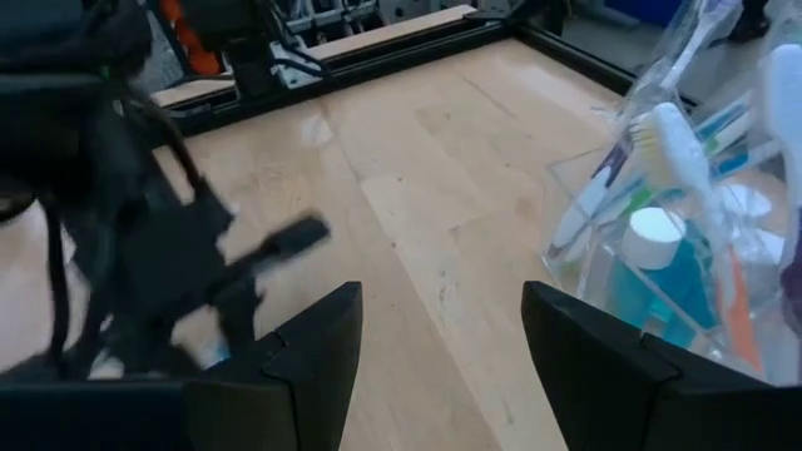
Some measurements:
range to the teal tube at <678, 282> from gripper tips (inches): 5.4
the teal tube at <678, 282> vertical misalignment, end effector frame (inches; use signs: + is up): -1.3
